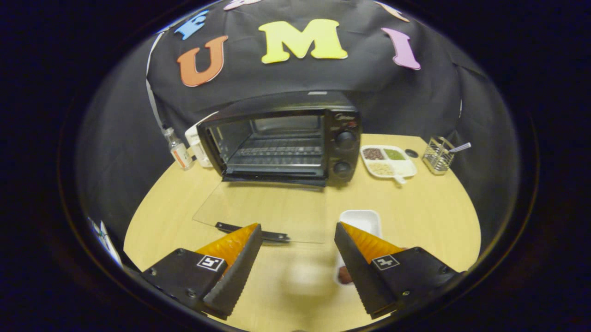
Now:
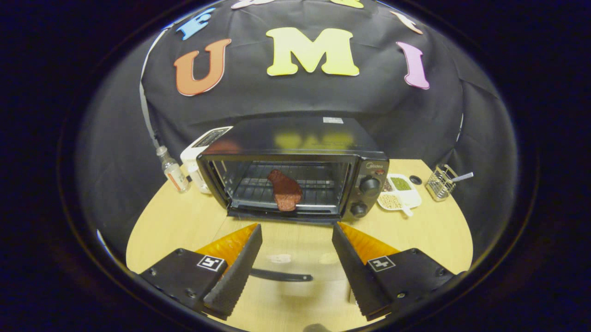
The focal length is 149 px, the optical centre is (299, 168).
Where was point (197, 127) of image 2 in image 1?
[202, 112]
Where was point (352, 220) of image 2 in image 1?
[340, 184]
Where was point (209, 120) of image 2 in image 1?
[212, 105]
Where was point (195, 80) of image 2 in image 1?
[198, 73]
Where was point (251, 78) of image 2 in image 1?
[248, 67]
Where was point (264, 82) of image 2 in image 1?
[259, 70]
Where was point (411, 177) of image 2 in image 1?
[407, 150]
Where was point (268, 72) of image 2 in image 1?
[263, 60]
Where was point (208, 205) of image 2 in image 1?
[208, 178]
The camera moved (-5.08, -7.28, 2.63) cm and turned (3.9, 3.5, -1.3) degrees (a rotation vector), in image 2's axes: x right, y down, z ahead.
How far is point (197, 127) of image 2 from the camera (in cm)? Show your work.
Same point in image 1: (202, 112)
Lens distortion: too large to triangulate
Depth by eye ≈ 54.6 cm
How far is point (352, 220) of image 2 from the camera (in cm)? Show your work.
Same point in image 1: (340, 184)
Lens distortion: too large to triangulate
Depth by eye ≈ 32.1 cm
